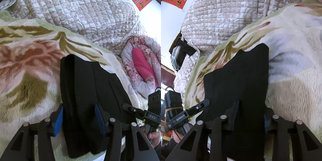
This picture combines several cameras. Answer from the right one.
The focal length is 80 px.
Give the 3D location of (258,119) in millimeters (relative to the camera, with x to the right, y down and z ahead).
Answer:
(23, 53, 97)

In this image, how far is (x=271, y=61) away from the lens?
5.59 inches

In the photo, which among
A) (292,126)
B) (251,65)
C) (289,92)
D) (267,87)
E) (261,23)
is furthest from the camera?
(261,23)

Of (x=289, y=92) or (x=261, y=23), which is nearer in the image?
(x=289, y=92)

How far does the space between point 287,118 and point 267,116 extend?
0.092ft

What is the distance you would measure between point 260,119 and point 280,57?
11.2cm

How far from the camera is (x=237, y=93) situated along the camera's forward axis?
14.0 centimetres

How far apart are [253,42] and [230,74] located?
11.9cm

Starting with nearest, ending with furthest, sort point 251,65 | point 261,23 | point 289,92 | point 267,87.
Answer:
point 289,92
point 267,87
point 251,65
point 261,23

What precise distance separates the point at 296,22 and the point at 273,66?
14.3 cm

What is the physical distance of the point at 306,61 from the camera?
0.088 m

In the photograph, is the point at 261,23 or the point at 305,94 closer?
the point at 305,94

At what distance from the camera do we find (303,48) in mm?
100

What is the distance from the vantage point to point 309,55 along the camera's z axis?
3.46 inches

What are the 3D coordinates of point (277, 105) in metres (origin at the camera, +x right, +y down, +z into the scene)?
(0.047, 0.034, 0.094)

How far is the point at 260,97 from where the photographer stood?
111 mm

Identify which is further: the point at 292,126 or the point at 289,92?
the point at 289,92

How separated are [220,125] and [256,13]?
454mm

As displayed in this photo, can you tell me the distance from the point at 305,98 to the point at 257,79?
0.263 ft

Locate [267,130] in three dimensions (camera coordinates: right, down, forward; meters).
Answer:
(0.024, 0.047, 0.061)

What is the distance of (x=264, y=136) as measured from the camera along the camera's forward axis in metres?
0.082

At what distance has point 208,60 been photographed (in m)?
0.449

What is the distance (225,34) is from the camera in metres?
0.435
